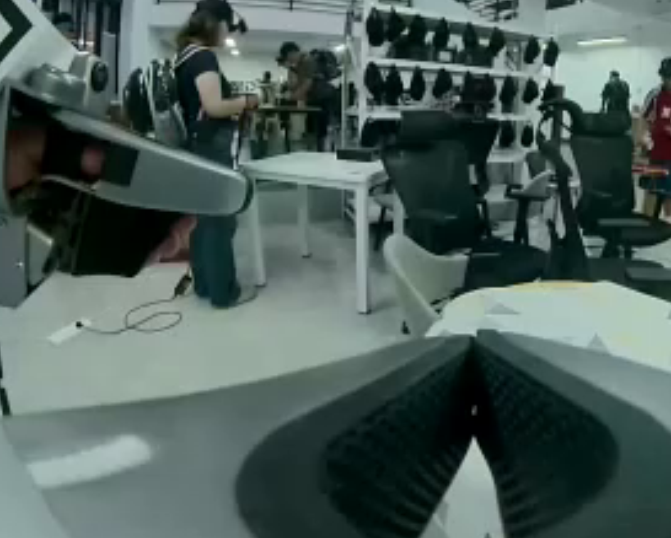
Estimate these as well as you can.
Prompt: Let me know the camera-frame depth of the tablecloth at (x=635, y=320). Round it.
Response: Approximately 60 centimeters.

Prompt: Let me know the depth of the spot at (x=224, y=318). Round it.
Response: Approximately 218 centimeters.

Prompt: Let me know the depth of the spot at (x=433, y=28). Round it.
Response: Approximately 234 centimeters.

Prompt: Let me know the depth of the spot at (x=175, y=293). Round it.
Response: Approximately 237 centimeters.

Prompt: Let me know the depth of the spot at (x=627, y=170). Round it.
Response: Approximately 179 centimeters.

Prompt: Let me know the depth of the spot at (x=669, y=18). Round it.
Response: Approximately 266 centimeters.

